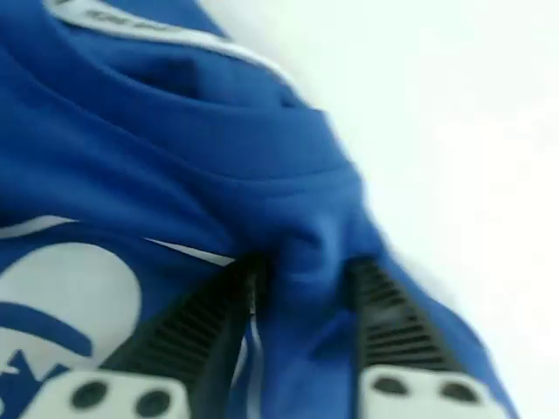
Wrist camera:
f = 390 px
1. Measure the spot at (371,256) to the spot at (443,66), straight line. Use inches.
2.3in
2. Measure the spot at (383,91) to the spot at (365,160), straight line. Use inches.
0.8in
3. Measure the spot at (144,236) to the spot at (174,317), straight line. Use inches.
1.4in
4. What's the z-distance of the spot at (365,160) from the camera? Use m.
0.112m
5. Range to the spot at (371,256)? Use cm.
12.2cm
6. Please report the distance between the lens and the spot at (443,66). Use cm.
10.6cm
